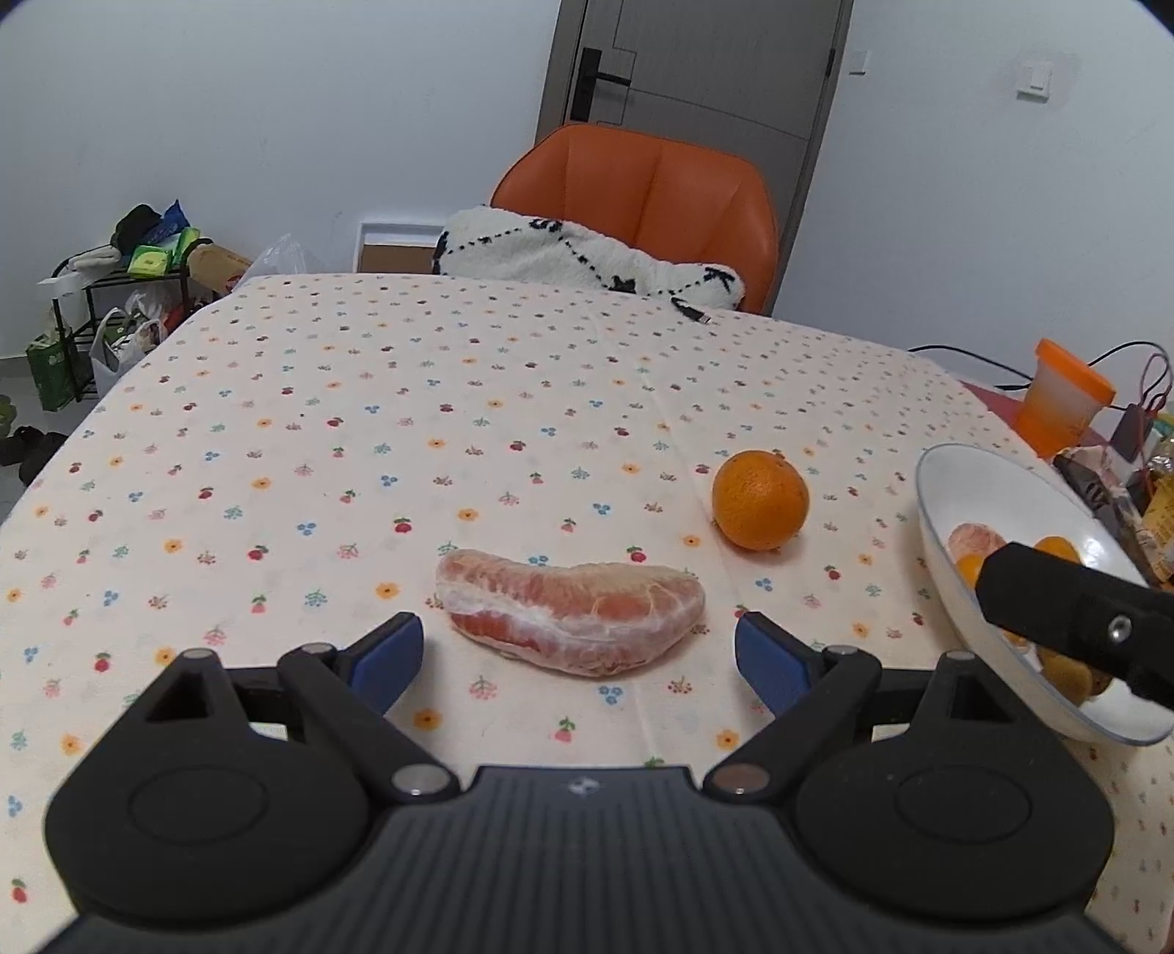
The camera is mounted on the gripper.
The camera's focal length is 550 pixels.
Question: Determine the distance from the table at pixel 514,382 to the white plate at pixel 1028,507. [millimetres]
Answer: Close to 323 mm.

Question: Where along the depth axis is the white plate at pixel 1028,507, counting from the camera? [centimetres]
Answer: That's 25.3 cm.

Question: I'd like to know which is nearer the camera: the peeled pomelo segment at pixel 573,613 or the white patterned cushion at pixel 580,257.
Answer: The nearer one is the peeled pomelo segment.

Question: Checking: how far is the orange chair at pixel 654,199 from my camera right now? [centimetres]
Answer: 82.4 cm.

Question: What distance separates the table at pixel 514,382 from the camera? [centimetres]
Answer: It's 29.8 cm away.

